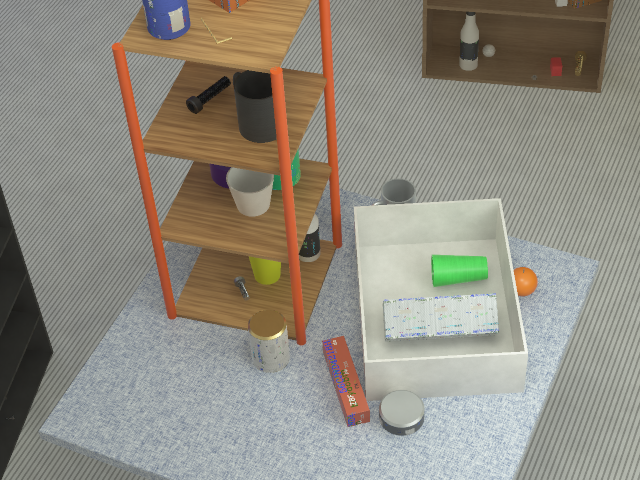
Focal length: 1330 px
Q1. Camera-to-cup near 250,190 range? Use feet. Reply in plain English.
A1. The cup near 250,190 has a depth from the camera of 8.4 ft.

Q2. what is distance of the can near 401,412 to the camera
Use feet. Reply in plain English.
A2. From the lens, the can near 401,412 is about 8.1 ft away.

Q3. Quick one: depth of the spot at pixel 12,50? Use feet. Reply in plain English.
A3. The camera is separated from the spot at pixel 12,50 by 15.1 ft.

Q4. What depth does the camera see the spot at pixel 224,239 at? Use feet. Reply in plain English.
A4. The distance between the camera and the spot at pixel 224,239 comes out to 8.2 ft.

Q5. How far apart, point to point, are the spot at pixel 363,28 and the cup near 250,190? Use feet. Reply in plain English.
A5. The vector from the spot at pixel 363,28 to the cup near 250,190 has a length of 7.0 ft.

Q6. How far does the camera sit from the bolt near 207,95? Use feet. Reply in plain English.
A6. The depth of the bolt near 207,95 is 7.9 ft.

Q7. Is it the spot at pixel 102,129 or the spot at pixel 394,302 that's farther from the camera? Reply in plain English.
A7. Of the two, the spot at pixel 102,129 and the spot at pixel 394,302, the farther is the spot at pixel 102,129.

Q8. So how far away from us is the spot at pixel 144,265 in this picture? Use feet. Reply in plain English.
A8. The camera is separated from the spot at pixel 144,265 by 12.8 ft.

